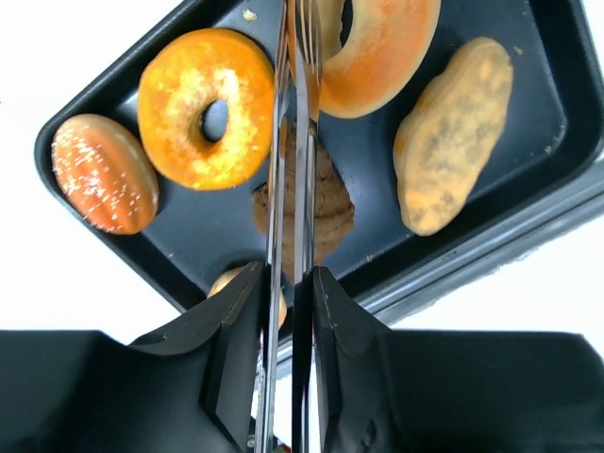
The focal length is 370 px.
Check which of point x=382, y=267 and point x=515, y=92 is farther from the camera.
Point x=382, y=267.
what is distance of point x=345, y=158 to the camera
~27.2 cm.
How much more distant from the viewpoint is point x=44, y=192 than point x=341, y=50?
~9.6 cm.
Which is farther out, point x=219, y=358 or point x=583, y=322?
Point x=583, y=322.
Taking depth into account, what's the distance between point x=44, y=192 and point x=345, y=158?
~22.5 cm.
